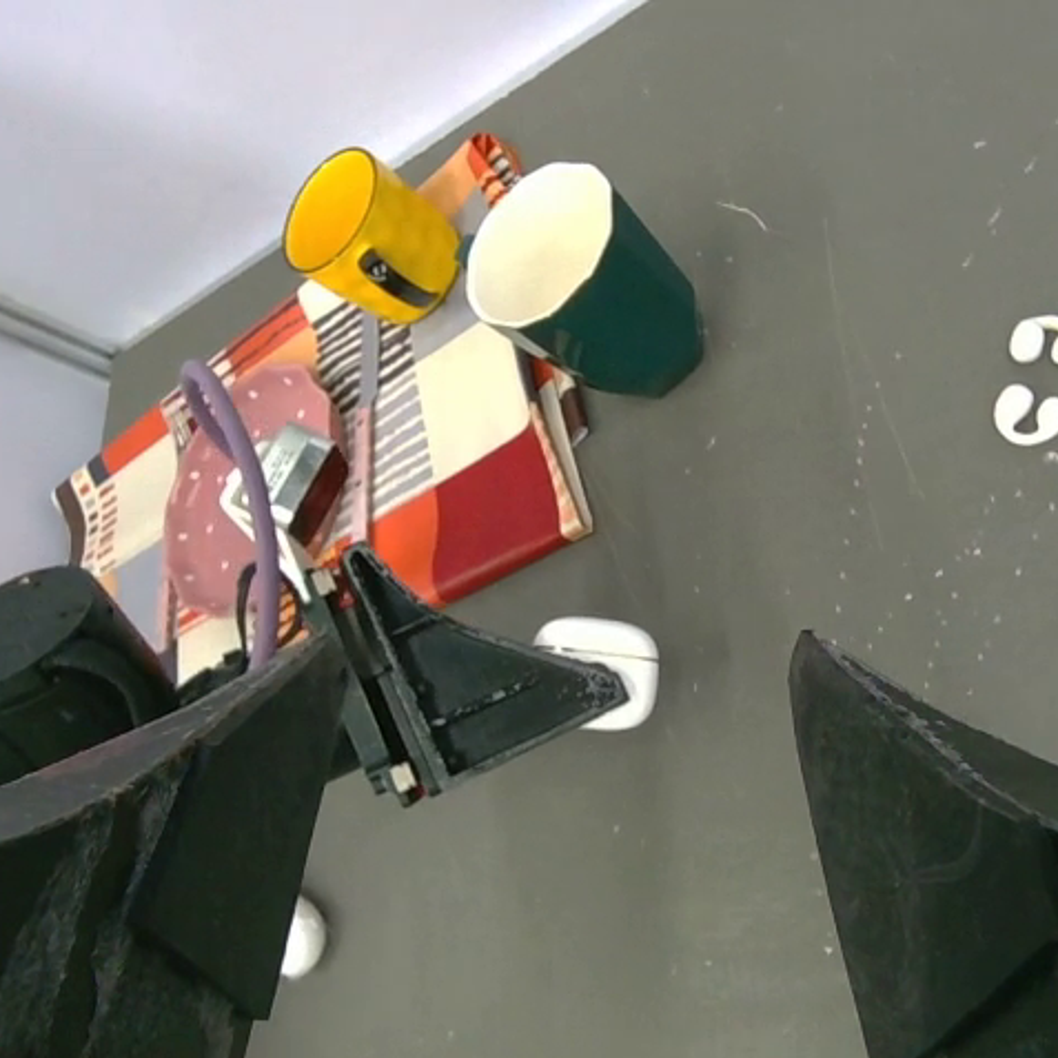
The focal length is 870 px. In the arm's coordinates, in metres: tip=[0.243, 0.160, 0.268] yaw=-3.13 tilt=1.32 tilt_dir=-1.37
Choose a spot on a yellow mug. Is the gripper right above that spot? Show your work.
Yellow mug: at (362, 234)
Going straight down, the gripper lands at: (944, 790)
Gap right in the image ≈ -0.266 m
Gap up in the image ≈ 0.331 m
Image right, in the arm's axes = (cos(yaw), sin(yaw)) = (cos(-3.13), sin(-3.13)) = (-1.000, -0.012)
Image up, in the arm's axes = (-sin(yaw), cos(yaw)) = (0.012, -1.000)
Move = gap right * image right + gap up * image up = -0.266 * (-1.000, -0.012) + 0.331 * (0.012, -1.000) = (0.270, -0.328) m
Target = tip + move = (0.243, 0.160) + (0.270, -0.328) = (0.513, -0.168) m
Length of the move = sqrt(0.270^2 + (-0.328)^2) = 0.425 m
Lined up (within 0.02 m)? 0.425 >= 0.02, so no
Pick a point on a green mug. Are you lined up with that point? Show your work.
Green mug: at (619, 327)
Going straight down, the gripper lands at: (944, 790)
Gap right in the image ≈ -0.095 m
Gap up in the image ≈ 0.205 m
Image right, in the arm's axes = (cos(yaw), sin(yaw)) = (cos(-3.13), sin(-3.13)) = (-1.000, -0.012)
Image up, in the arm's axes = (-sin(yaw), cos(yaw)) = (0.012, -1.000)
Move = gap right * image right + gap up * image up = -0.095 * (-1.000, -0.012) + 0.205 * (0.012, -1.000) = (0.097, -0.204) m
Target = tip + move = (0.243, 0.160) + (0.097, -0.204) = (0.340, -0.044) m
Length of the move = sqrt(0.097^2 + (-0.204)^2) = 0.226 m
Lined up (within 0.02 m)? 0.226 >= 0.02, so no
